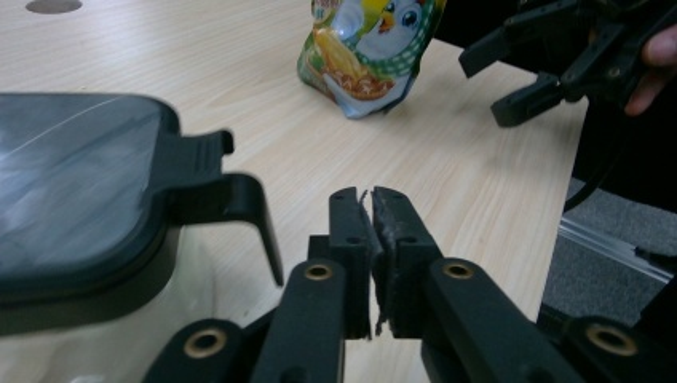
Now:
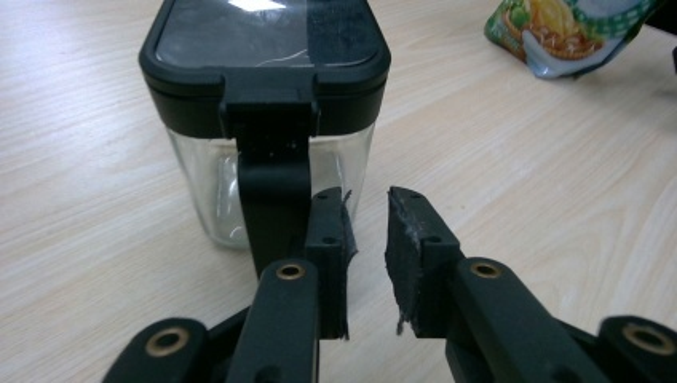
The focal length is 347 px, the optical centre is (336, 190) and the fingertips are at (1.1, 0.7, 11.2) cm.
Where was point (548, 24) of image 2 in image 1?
[340, 68]
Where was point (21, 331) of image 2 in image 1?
out of view
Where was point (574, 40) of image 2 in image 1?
[366, 82]
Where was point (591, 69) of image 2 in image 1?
[395, 103]
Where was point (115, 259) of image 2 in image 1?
out of view
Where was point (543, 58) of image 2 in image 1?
[347, 99]
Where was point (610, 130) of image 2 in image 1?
[417, 165]
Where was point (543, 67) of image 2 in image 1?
[350, 108]
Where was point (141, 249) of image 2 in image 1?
out of view
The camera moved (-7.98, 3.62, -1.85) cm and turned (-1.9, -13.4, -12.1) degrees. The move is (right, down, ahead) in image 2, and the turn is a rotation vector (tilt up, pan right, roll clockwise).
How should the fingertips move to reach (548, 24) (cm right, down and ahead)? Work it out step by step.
Same point in image 1: (340, 68)
Lens distortion: small
Corrected for the turn = (340, 68) rotated by (1.9, 13.4, 12.1) degrees = (451, 62)
Disparity in x = 451 - 548 = -97 px
Pixels from centre = 451 - 336 = 115 px
Depth = (focal length × move right - pixels from centre × move ahead) / disparity = (347 × (-7.98) - 115 × (-1.85)) / (-97) = (-2769.06 - (-212.75)) / (-97) = -2556.31 / (-97) = 26.4 cm
Right of the camera ≈ 16.3 cm
Down from the camera ≈ -12.8 cm
Offset = (right, down, depth) - fingertips = (16.3, -12.8, 26.4) - (1.1, 0.7, 11.2) = (15.2, -13.5, 15.2) cm
Is that point where the fingertips would close? no
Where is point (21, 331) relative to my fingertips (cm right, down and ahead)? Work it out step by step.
Same point in image 1: out of view, so can't triangulate
Estimated depth ≈ 12.5 cm
Right of the camera ≈ -11.5 cm
Down from the camera ≈ 5.1 cm
Offset = (right, down, depth) - fingertips = (-11.5, 5.1, 12.5) - (1.1, 0.7, 11.2) = (-12.6, 4.4, 1.3) cm
Is that point where the fingertips would close? no
